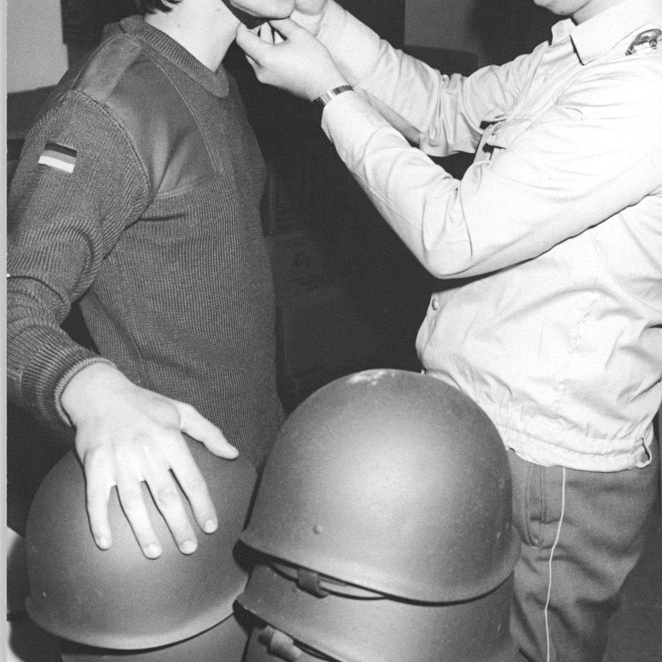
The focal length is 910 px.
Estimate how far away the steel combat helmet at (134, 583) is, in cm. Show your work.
Edge pixels: (25, 529), (243, 529)
Physical span ~ 24.8 cm
Apparent span = 243 - 25 = 218 px
Depth = focal length * physical span / apparent span = 910 * 24.8 / 218 = 103.5 cm
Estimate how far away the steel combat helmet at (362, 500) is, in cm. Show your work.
Edge pixels: (242, 535), (516, 535)
Physical span ~ 29.5 cm
Apparent span = 516 - 242 = 274 px
Depth = focal length * physical span / apparent span = 910 * 29.5 / 274 = 98.0 cm
